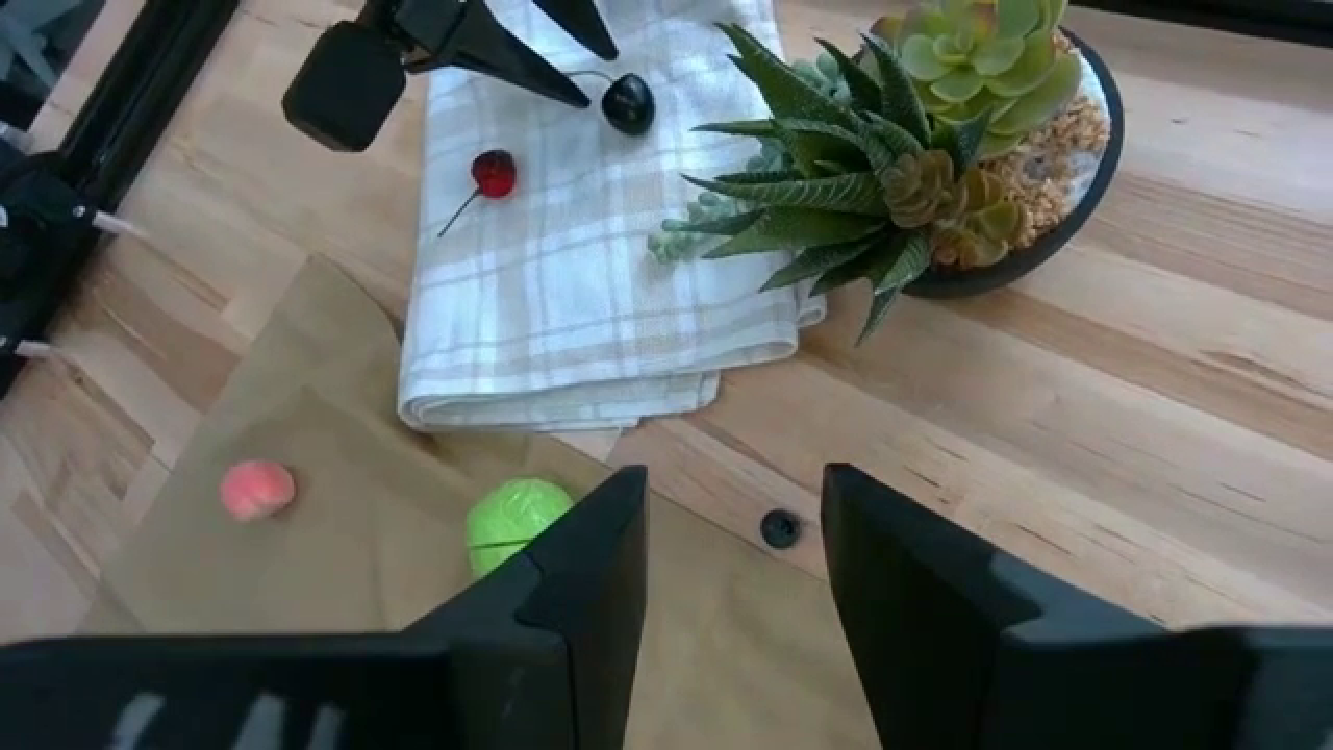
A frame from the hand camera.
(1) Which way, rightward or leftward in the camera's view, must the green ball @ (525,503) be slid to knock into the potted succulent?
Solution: rightward
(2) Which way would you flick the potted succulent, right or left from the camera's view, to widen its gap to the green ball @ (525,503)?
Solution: right
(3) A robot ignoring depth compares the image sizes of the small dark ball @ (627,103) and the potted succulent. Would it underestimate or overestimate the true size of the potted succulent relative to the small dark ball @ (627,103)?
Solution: overestimate
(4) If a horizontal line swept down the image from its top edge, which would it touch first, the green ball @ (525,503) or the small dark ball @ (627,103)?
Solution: the small dark ball
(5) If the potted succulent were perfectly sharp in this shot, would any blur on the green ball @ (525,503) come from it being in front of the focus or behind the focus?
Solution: behind the focus
